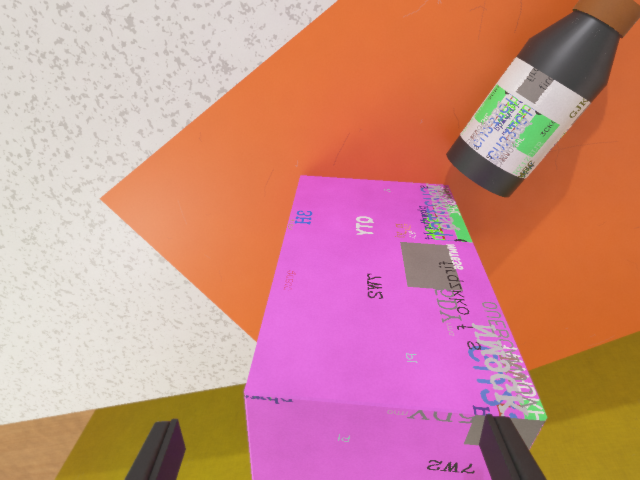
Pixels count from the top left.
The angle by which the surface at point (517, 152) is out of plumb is 88 deg.
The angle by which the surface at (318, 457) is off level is 0 deg.
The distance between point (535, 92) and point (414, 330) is 0.146 m.
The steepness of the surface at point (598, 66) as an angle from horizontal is 30 deg.
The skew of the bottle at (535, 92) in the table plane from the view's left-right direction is 63 deg.
